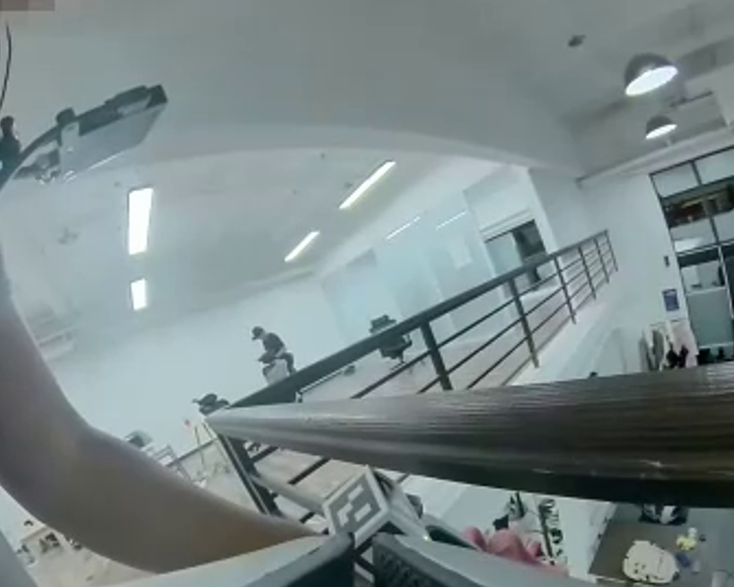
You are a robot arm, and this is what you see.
Q: Quick one: depth of the surface at [557, 191]? Roughly is fine.
A: 17 feet
Q: Quick one: depth of the surface at [651, 182]? Roughly is fine.
A: 18 feet
Q: Quick one: depth of the surface at [380, 147]? Roughly is fine.
A: 8 feet
Q: Quick one: depth of the surface at [163, 340]? Roughly is fine.
A: 20 feet
Q: Quick one: depth of the surface at [452, 180]? Roughly is fine.
A: 18 feet
Q: Quick one: depth of the surface at [253, 79]? Roughly is fine.
A: 5 feet
Q: Determine whether the surface at [110, 353] is located at a distance greater than 26 feet from the camera.
A: nope
Q: Any idea how far the surface at [163, 340] is from the surface at [452, 180]? Roughly is fine.
A: 20 feet
